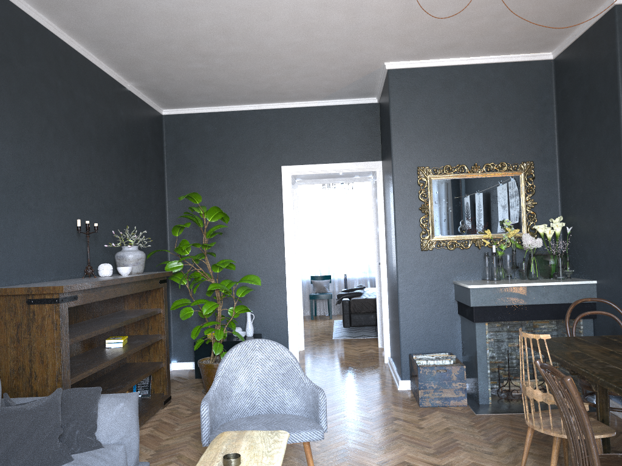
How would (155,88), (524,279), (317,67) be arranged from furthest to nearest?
(155,88), (317,67), (524,279)

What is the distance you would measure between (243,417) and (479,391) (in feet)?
7.38

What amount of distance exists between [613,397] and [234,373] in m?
2.96

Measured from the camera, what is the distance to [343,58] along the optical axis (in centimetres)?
479

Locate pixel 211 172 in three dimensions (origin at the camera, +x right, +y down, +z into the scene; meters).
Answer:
(-1.15, -0.80, 6.21)

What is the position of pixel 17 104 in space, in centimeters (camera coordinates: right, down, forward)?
(-185, -86, 340)

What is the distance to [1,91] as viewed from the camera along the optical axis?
128 inches

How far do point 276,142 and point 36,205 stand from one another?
10.2ft

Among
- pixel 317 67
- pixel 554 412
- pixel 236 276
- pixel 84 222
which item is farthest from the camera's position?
pixel 236 276

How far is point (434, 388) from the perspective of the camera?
4.34 metres

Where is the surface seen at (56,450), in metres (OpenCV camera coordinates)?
(-1.10, 0.91, 2.34)

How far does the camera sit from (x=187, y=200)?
6217 mm

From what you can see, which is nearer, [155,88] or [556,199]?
[556,199]

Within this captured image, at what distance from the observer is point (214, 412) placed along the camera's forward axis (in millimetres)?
2796

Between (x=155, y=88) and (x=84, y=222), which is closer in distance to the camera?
(x=84, y=222)

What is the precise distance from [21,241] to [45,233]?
28 centimetres

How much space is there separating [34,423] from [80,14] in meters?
2.78

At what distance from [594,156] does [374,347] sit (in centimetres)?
376

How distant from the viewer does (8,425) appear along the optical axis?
2.21 m

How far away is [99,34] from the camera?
4052 mm

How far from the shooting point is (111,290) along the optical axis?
12.0ft

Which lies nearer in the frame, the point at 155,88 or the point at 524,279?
the point at 524,279

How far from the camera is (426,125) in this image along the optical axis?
4.95 metres
